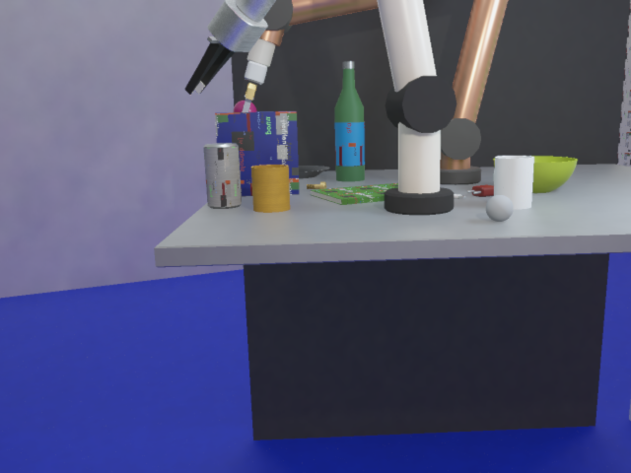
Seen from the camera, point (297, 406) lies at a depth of 6 feet.
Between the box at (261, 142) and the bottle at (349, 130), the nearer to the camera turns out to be the box.
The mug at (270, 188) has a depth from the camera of 3 feet.
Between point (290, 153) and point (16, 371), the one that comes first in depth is point (290, 153).
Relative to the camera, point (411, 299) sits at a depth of 6 feet.
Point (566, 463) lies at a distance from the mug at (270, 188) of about 4 feet.
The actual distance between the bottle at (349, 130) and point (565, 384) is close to 4 feet.
